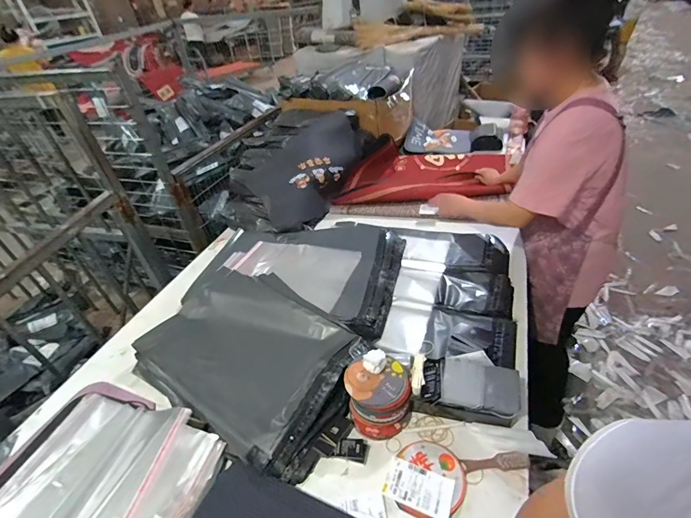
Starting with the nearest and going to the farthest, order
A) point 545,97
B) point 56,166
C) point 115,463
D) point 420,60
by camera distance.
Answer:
point 115,463 < point 545,97 < point 56,166 < point 420,60

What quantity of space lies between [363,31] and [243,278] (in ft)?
5.884

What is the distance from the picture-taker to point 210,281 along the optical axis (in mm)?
1184

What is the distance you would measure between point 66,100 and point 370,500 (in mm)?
1461

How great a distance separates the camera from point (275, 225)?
1.478 metres

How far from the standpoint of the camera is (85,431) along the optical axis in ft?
2.951

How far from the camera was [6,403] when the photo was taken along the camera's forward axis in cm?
149.2

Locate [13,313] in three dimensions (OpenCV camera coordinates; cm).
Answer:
(-188.9, 31.0, 203.0)

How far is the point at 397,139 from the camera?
185.5 cm

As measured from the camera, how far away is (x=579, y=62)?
89.8cm

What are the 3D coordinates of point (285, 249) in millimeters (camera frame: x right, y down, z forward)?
(-227, -34, 1345)

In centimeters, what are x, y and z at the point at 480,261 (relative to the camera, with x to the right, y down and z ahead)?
(43.1, 0.7, 114.3)

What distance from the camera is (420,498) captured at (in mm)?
695

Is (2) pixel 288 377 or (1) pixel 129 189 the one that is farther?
(1) pixel 129 189

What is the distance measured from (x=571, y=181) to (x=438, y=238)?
434mm

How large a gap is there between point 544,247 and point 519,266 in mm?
100

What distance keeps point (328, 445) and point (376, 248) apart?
0.638m

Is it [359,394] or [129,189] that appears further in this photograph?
[129,189]

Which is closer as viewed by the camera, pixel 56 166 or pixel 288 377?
pixel 288 377

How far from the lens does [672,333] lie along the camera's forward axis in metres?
1.724

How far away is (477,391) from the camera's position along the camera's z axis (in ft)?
2.490

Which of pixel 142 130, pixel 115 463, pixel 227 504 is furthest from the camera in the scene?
pixel 142 130

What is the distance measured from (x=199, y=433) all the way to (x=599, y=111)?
1258 mm
